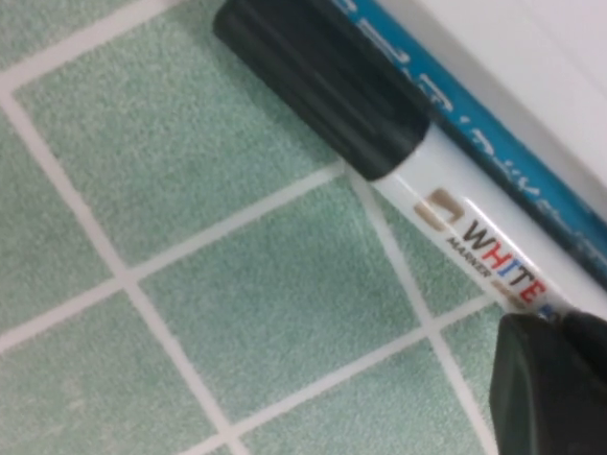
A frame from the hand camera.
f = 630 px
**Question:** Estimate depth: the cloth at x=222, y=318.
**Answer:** Approximately 0.126 m.

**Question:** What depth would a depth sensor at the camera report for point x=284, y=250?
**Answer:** 0.124 m or so.

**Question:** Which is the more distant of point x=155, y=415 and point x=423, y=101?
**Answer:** I'd go with point x=155, y=415.

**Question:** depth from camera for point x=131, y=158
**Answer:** The camera is 0.116 m from point x=131, y=158.

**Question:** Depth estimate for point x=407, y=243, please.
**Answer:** The depth is 0.126 m.

